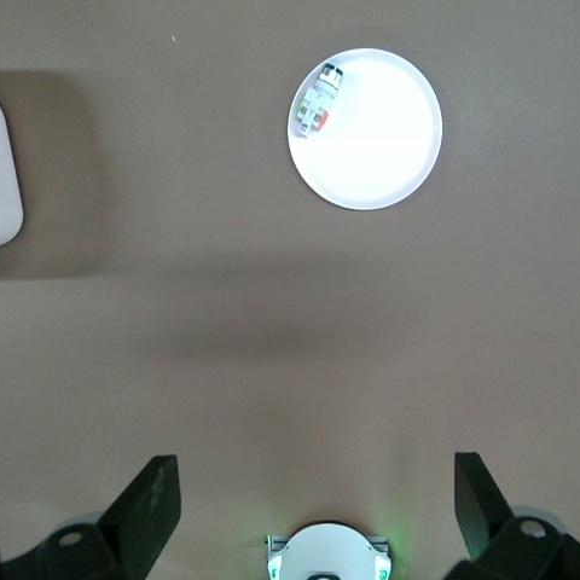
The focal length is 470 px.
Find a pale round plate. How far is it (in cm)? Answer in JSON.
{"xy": [372, 154], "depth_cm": 57.4}
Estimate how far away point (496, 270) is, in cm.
60.6
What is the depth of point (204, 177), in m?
0.587
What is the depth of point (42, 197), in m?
0.598
